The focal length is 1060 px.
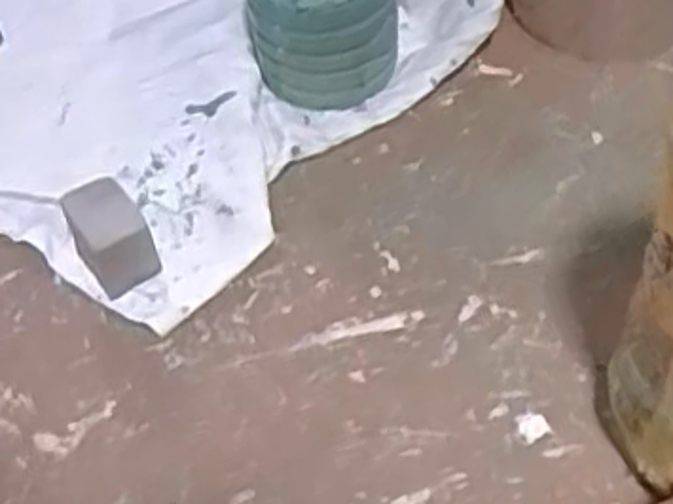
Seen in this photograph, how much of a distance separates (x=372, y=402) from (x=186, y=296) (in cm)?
9.0

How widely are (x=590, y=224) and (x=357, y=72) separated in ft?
0.396

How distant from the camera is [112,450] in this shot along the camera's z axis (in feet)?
1.306

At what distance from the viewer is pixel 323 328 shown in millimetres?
420

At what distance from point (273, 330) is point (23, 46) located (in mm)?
211

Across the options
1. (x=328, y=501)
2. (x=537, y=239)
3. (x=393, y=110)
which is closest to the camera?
(x=328, y=501)

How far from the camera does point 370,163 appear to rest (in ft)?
1.524

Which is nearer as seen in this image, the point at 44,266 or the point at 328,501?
the point at 328,501

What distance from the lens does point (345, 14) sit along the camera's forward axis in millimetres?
434

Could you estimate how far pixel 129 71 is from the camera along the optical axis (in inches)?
19.24

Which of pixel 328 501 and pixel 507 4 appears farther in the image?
pixel 507 4

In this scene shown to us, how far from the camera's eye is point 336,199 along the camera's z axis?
45.5 centimetres

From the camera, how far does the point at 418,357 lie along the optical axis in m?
0.409

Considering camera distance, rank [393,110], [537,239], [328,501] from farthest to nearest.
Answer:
[393,110] > [537,239] > [328,501]

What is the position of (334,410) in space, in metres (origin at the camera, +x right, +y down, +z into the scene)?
(-0.001, 0.059, 0.400)

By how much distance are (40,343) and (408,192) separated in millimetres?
163

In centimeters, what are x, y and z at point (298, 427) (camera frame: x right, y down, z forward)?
(-1.4, 6.4, 39.8)

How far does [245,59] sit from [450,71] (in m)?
0.096

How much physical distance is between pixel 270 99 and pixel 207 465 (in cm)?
17.4

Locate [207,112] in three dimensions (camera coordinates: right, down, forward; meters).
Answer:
(-0.059, -0.064, 0.480)

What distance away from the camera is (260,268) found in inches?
17.24

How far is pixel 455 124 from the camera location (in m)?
0.476

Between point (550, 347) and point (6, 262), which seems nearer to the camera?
point (550, 347)
